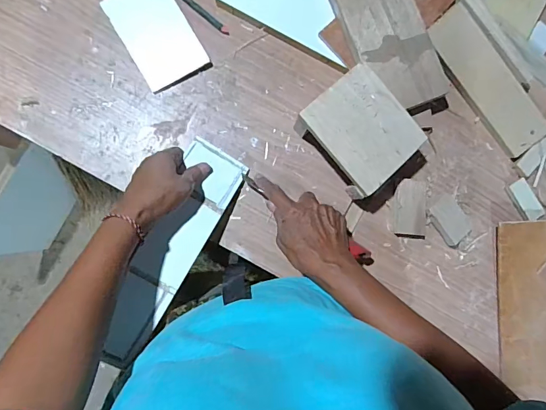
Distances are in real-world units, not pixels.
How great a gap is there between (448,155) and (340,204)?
0.162 m

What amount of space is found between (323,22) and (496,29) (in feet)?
0.760

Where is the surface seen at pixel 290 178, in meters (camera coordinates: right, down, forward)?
(0.024, -0.034, 0.515)

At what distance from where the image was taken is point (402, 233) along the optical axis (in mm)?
500

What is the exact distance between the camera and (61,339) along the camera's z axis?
31.3 cm

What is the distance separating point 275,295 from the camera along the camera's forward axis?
0.377m

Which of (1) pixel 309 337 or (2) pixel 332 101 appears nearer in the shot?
(1) pixel 309 337

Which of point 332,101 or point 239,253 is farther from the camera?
point 239,253

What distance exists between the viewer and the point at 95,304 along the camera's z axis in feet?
1.123

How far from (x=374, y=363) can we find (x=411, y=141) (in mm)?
288

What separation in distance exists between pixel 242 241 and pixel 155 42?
0.264 metres

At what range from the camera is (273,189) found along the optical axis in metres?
0.462

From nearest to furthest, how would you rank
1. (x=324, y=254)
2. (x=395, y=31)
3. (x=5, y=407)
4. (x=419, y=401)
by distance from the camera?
(x=419, y=401) → (x=5, y=407) → (x=324, y=254) → (x=395, y=31)

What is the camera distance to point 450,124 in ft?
1.711

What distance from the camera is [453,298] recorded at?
1.682 feet

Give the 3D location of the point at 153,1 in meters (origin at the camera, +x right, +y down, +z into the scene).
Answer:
(-0.142, -0.245, 0.508)

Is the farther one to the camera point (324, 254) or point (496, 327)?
point (496, 327)

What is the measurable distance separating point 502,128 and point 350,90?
234mm

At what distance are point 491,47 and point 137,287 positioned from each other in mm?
513

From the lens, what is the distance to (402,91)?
0.487m

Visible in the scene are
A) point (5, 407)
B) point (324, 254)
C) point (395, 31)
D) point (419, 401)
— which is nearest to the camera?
point (419, 401)

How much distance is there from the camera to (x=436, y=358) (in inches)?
12.75

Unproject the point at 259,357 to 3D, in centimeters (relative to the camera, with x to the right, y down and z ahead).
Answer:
(-0.8, 10.1, 26.5)
